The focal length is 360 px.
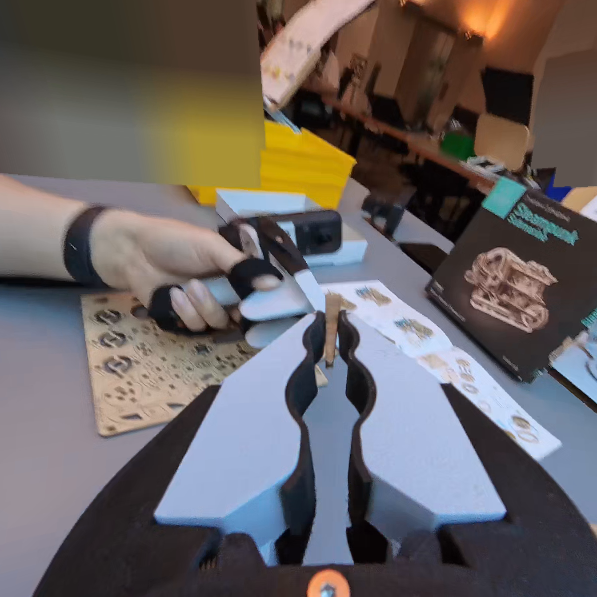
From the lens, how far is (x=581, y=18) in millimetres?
4011

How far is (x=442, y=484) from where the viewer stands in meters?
0.06

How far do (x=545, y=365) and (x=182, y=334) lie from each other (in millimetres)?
375

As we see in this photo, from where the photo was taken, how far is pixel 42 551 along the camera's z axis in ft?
0.60

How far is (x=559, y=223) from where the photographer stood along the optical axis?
1.242 feet

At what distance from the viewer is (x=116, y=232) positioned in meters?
0.31

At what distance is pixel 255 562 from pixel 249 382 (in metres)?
0.05

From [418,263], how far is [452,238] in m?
2.49

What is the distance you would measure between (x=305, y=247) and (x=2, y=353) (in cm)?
26.3

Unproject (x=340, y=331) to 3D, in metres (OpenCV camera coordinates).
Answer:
(0.016, 0.013, 0.128)

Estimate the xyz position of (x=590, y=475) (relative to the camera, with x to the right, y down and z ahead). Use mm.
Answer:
(269, 163, 283)

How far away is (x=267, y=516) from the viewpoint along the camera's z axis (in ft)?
0.21

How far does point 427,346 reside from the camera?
15.82 inches

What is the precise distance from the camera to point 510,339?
39.2 centimetres

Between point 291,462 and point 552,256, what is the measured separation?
16.67 inches

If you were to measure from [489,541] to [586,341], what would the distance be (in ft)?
1.93

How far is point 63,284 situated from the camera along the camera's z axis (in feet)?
1.25

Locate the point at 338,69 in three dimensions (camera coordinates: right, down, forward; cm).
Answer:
(45.9, -236.2, 411.7)
